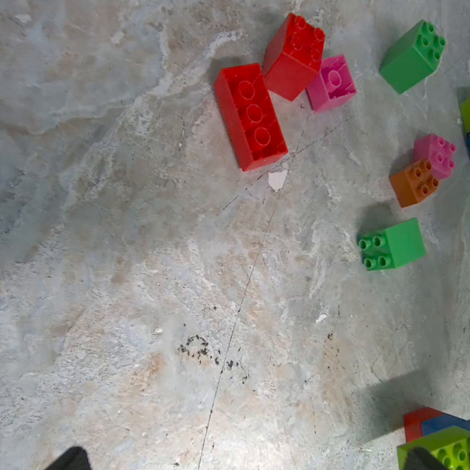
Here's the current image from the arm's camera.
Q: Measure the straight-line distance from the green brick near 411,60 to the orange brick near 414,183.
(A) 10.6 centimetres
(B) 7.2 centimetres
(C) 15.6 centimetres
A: A
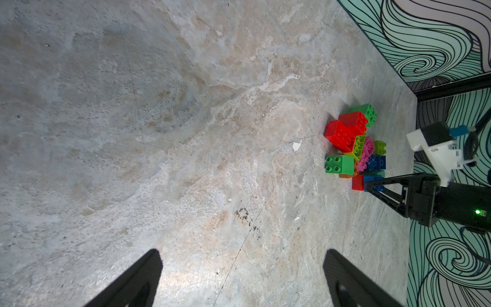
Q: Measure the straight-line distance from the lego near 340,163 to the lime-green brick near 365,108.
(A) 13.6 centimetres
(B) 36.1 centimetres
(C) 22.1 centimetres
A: A
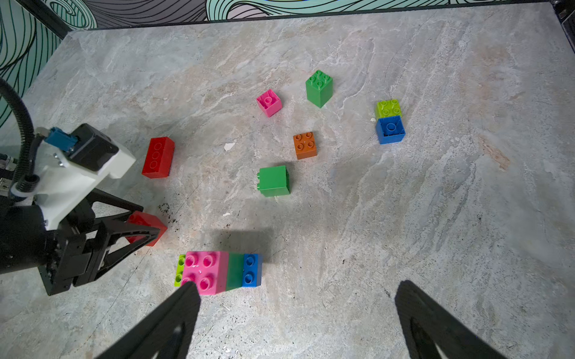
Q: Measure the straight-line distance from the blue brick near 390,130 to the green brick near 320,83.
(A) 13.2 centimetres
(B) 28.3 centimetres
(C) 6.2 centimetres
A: A
